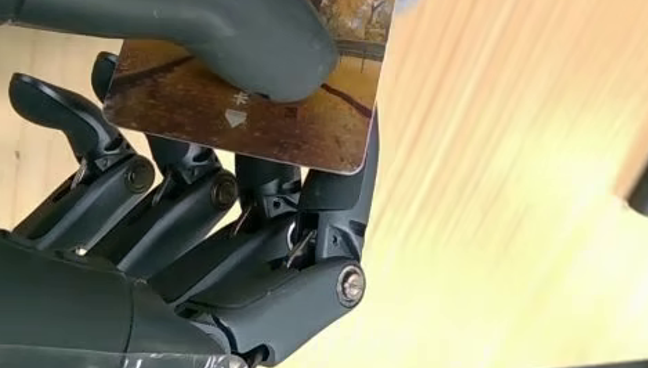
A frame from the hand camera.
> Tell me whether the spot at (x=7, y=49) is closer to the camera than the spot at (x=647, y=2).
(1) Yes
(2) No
1
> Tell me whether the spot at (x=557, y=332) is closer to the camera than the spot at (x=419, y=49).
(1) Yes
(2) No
2
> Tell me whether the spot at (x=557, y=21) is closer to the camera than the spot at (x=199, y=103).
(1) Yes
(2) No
2
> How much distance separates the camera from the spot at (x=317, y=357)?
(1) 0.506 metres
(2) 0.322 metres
2
